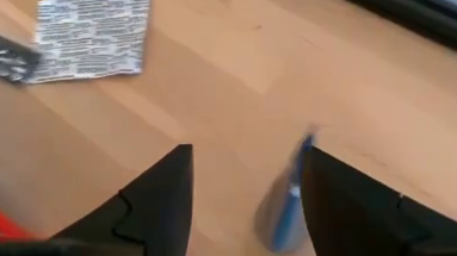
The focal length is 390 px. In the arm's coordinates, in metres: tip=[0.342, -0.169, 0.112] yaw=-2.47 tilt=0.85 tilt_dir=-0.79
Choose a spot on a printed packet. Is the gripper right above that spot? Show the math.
Printed packet: at (90, 33)
Spot straight below the gripper: (260, 230)
Gap right in the picture ≈ -0.120 m
Gap up in the picture ≈ 0.144 m
Picture right, in the arm's axes = (cos(yaw), sin(yaw)) = (cos(-2.47), sin(-2.47)) = (-0.783, -0.622)
Picture up, in the arm's axes = (-sin(yaw), cos(yaw)) = (0.622, -0.783)
Move = gap right × picture right + gap up × picture up = -0.120 × (-0.783, -0.622) + 0.144 × (0.622, -0.783) = (0.184, -0.038) m
Goal = tip + move = (0.342, -0.169) + (0.184, -0.038) = (0.526, -0.207) m
Distance to move = √(0.184² + (-0.038)²) = 0.188 m
Lined up (within 0.02 m)? 0.188 ≥ 0.02, so no
